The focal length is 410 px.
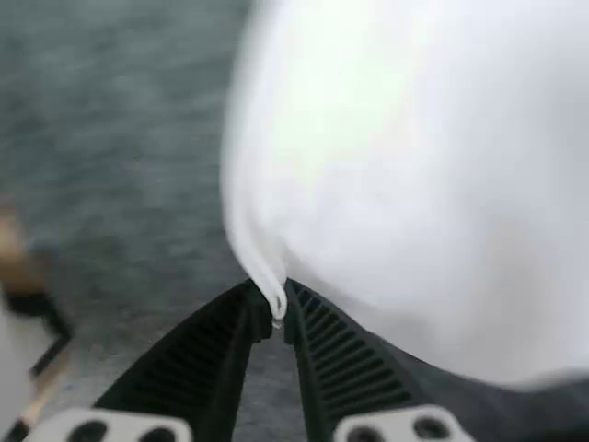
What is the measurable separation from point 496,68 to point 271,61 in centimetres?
5.6

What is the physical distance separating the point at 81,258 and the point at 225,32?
0.080m

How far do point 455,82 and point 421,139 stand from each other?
0.052 feet

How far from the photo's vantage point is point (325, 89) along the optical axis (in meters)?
0.105

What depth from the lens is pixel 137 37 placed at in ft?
0.326

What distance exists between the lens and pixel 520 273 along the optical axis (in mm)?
124

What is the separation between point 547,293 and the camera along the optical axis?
12.6cm

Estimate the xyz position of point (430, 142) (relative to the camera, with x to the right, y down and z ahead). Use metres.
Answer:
(0.034, -0.021, 0.111)

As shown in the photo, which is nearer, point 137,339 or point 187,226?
point 187,226

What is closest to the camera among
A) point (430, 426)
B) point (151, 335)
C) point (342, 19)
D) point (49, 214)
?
point (430, 426)

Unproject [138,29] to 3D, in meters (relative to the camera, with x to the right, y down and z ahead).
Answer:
(-0.039, -0.045, 0.099)

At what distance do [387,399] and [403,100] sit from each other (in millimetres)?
71

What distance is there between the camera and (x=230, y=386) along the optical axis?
3.62 inches

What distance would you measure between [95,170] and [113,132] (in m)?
0.013

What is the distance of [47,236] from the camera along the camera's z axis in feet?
0.408

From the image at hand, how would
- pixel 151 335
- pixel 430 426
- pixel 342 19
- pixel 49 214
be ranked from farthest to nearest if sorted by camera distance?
pixel 151 335, pixel 49 214, pixel 342 19, pixel 430 426

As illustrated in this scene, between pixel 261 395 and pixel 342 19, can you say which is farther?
pixel 261 395

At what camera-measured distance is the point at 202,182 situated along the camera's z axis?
11.6 cm

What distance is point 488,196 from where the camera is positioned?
117mm

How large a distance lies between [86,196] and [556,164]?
0.131 metres

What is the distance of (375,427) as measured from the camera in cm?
7.3

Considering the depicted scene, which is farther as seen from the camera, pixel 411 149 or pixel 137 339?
pixel 137 339

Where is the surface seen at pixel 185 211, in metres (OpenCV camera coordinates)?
(-0.034, -0.003, 0.120)
